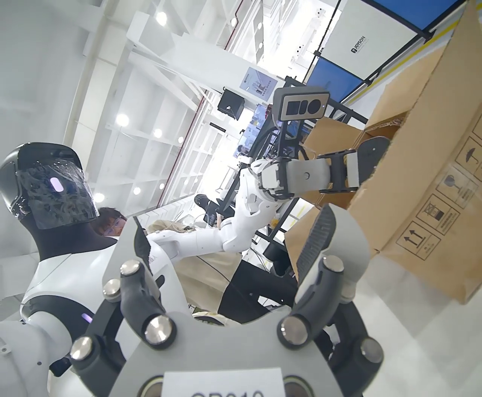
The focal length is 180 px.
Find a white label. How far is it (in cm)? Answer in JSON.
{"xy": [245, 382], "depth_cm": 4.8}
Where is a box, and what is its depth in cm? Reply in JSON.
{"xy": [417, 211], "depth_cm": 20.2}
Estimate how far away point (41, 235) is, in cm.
37.5
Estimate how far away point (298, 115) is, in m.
0.238
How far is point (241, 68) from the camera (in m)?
3.671
